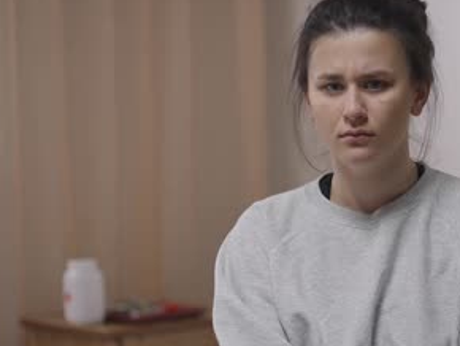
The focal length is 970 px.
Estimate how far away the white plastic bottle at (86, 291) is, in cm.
296.6
